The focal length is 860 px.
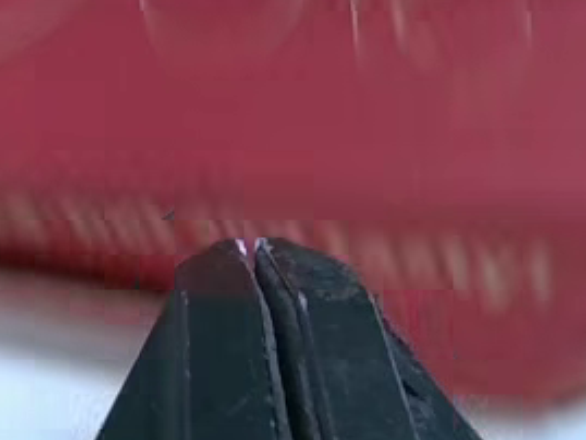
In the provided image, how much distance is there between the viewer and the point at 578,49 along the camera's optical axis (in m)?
0.136

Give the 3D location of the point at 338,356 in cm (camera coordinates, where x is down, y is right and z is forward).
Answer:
(1.1, 0.3, 7.0)

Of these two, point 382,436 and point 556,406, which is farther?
point 556,406

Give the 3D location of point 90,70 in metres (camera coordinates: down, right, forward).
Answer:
(-0.026, -0.035, 0.145)

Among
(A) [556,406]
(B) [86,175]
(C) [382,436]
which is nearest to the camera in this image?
(C) [382,436]

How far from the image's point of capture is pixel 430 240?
0.134 meters

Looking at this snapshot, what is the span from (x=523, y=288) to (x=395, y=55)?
4.3 cm

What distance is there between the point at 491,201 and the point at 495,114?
0.014 meters

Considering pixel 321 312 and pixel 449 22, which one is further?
pixel 449 22

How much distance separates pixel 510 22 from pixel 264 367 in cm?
9.1

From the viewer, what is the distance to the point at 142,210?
0.458ft

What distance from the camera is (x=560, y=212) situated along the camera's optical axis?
0.124m

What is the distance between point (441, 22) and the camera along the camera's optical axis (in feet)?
0.466

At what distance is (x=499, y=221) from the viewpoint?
127mm

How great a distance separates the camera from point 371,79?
13.7 centimetres

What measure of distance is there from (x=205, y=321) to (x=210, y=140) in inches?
2.56

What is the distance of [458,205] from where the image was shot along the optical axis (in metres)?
0.126

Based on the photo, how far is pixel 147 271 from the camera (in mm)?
162

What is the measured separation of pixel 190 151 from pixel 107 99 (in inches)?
0.76

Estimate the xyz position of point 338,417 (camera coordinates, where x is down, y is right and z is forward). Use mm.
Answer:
(15, 3, 65)

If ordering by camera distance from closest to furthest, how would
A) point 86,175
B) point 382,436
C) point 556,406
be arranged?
point 382,436 → point 86,175 → point 556,406
